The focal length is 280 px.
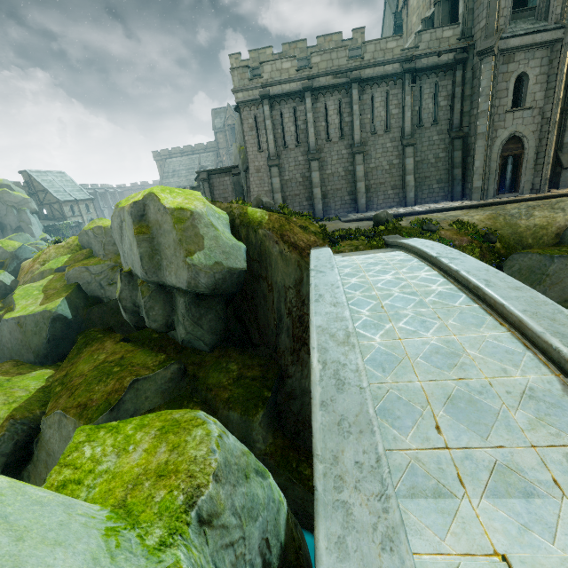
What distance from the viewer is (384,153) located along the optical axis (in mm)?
20688

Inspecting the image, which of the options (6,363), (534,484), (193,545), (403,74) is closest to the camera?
(193,545)

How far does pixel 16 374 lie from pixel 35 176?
56431 millimetres

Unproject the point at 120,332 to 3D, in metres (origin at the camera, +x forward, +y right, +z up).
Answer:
(15.59, -8.99, -2.66)

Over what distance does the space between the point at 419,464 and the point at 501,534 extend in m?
0.76

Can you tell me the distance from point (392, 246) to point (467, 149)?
47.2 ft

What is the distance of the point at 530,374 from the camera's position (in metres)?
3.72

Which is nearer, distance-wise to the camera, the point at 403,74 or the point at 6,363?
the point at 6,363

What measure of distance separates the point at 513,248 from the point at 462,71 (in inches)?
518

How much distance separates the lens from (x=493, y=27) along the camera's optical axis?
16.1 meters

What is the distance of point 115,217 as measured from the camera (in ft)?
40.8

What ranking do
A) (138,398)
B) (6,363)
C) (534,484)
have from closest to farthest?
(534,484) → (138,398) → (6,363)

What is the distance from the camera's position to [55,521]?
1.85 meters

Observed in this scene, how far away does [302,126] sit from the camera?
67.7 ft

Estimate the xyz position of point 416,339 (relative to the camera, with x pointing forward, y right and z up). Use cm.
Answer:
(463, 216, -90)

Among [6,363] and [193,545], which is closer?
[193,545]

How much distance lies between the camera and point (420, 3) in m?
24.4

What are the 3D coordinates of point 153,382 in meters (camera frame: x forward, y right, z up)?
(10.53, -4.82, -3.64)

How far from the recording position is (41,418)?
423 inches

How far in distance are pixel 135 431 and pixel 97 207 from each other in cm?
8051

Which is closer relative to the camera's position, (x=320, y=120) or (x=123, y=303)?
(x=123, y=303)

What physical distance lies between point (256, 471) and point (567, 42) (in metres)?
25.7

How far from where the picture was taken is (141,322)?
1252 cm
